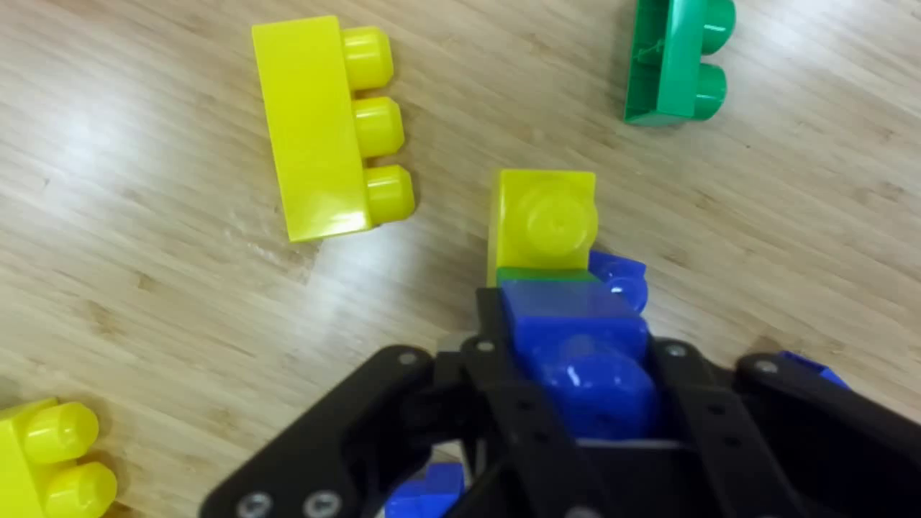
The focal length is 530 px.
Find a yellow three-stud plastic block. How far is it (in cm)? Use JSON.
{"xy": [321, 62], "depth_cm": 23.1}
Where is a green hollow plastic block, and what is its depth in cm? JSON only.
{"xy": [682, 29], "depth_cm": 23.6}
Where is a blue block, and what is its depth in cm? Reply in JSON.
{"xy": [619, 270], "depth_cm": 21.7}
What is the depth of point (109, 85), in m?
0.254
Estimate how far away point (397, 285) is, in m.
0.272
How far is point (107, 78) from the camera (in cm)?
25.3
